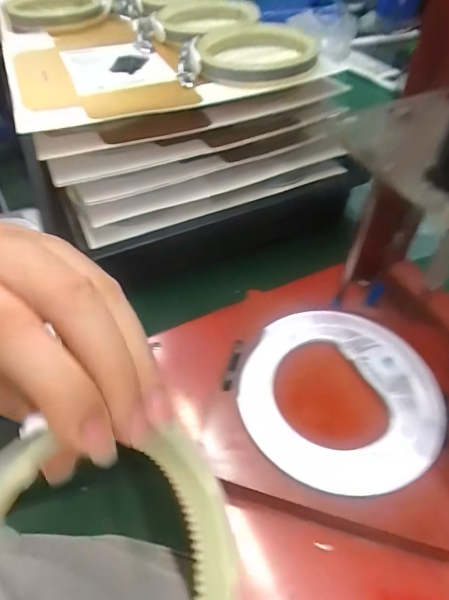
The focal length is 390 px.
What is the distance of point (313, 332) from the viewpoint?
0.304m

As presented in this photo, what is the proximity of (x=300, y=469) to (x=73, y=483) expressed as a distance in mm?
940

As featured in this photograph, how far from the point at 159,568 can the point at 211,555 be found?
0.293 meters

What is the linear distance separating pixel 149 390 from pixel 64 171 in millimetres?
267

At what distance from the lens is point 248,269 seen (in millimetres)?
510

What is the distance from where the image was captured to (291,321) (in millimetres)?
310

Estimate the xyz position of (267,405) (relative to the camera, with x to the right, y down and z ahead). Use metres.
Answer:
(0.030, 0.073, 0.269)

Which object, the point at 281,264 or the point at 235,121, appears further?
the point at 281,264

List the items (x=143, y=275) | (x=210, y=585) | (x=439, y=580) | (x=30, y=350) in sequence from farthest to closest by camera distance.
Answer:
(x=143, y=275)
(x=439, y=580)
(x=210, y=585)
(x=30, y=350)

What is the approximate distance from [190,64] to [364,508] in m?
0.410

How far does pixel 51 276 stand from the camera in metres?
0.141

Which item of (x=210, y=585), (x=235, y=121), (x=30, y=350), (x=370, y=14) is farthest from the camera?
(x=370, y=14)

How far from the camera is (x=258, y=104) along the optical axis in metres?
0.376

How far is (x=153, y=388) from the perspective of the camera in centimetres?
15.2

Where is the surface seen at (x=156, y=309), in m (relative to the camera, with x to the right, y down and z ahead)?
(-0.087, 0.012, 0.491)

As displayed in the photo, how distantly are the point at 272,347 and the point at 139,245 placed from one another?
0.577 feet

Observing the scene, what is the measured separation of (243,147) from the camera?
39.7 cm

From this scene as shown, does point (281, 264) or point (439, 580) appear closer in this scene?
point (439, 580)

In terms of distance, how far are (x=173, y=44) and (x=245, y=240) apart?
0.253m

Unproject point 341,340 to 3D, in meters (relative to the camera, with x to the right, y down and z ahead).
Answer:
(0.091, 0.032, 0.301)

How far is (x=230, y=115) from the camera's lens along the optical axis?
36.9cm

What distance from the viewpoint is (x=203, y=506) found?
0.182 meters

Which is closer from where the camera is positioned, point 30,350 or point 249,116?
point 30,350
